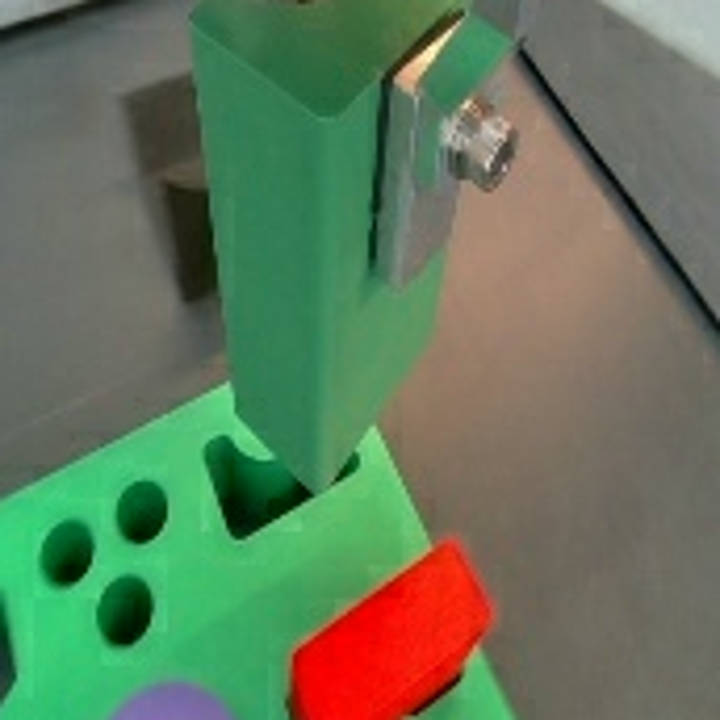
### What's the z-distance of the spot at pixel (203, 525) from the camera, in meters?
It's 0.272 meters away.

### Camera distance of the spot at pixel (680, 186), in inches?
It's roughly 16.6 inches from the lens.

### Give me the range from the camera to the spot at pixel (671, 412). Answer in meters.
The depth is 0.377 meters.

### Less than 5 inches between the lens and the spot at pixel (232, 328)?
No.

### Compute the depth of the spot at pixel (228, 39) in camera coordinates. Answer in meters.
Looks like 0.117 meters.

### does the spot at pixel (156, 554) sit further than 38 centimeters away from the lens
No.

